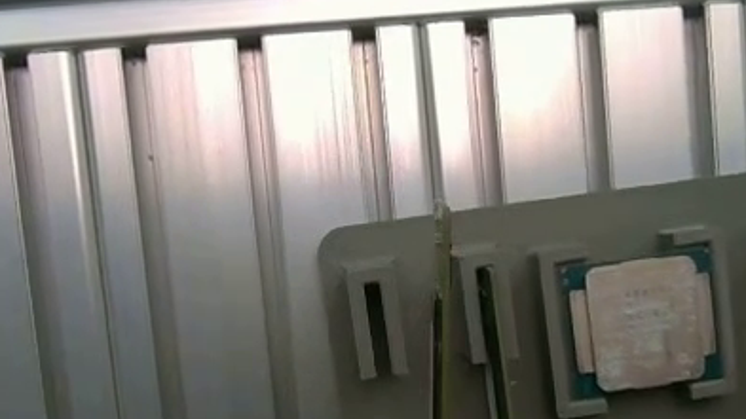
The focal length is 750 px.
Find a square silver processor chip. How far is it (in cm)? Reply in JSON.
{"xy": [652, 304], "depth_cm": 25.1}
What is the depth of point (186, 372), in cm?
26.6
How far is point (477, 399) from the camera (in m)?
0.26
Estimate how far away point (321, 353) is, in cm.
26.6
